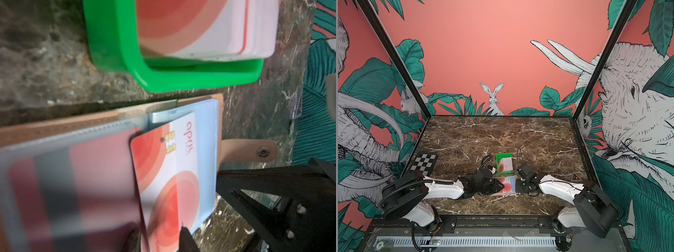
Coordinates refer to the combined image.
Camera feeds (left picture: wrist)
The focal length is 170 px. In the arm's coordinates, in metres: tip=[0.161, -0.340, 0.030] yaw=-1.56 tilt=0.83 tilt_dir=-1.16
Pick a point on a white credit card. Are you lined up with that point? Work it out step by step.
White credit card: pixel (172, 172)
Spot straight below the gripper: (148, 229)
Error right in the image ≈ 0.017 m
Error up in the image ≈ 0.030 m
Image right, in the arm's axes = (cos(yaw), sin(yaw)) = (cos(-1.56), sin(-1.56)) = (0.011, -1.000)
Image up, in the arm's axes = (-sin(yaw), cos(yaw)) = (1.000, 0.011)
Move = error right * image right + error up * image up = 0.017 * (0.011, -1.000) + 0.030 * (1.000, 0.011) = (0.030, -0.017) m
New position = tip + move = (0.161, -0.340) + (0.030, -0.017) = (0.191, -0.357) m
Distance to move = sqrt(0.030^2 + (-0.017)^2) = 0.034 m
Lined up (within 0.02 m)? 0.034 >= 0.02, so no
